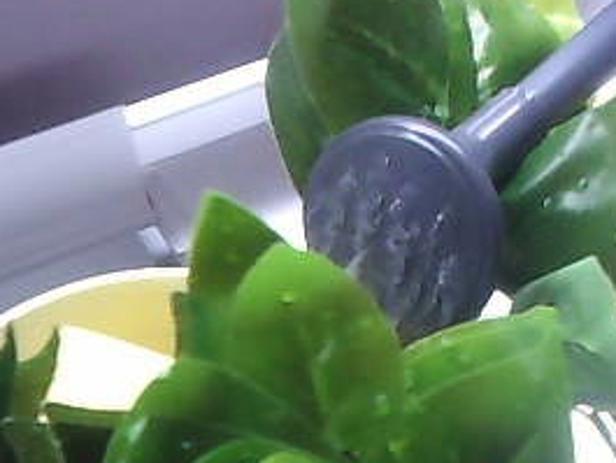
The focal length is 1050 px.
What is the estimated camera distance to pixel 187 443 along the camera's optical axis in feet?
0.530

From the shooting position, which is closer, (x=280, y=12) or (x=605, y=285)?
(x=605, y=285)

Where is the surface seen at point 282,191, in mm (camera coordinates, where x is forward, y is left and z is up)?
(582, 14, 21)

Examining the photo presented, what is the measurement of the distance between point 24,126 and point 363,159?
329 millimetres

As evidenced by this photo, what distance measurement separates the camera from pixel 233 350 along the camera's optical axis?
6.85 inches

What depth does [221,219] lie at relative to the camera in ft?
0.617

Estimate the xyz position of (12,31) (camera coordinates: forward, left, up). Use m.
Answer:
(0.526, 0.144, 0.097)

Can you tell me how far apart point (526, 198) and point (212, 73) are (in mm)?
365

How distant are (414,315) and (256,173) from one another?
0.327m

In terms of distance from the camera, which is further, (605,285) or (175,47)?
(175,47)

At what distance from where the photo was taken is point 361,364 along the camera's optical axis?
176 mm

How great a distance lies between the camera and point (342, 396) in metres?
0.177

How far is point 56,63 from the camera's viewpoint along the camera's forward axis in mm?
550

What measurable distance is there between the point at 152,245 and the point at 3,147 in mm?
90

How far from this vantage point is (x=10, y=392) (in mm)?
216

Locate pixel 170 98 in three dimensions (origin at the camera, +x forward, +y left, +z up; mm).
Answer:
(634, 81, 78)

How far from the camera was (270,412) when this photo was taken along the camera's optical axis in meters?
0.171

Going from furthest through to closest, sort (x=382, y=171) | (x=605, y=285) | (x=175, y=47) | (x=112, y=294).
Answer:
(x=175, y=47), (x=112, y=294), (x=382, y=171), (x=605, y=285)

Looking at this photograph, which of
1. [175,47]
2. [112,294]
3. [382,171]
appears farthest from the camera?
[175,47]

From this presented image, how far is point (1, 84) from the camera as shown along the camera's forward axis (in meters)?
0.541

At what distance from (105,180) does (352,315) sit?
0.411 m

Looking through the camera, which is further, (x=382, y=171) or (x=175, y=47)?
(x=175, y=47)

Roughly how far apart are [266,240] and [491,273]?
98 mm
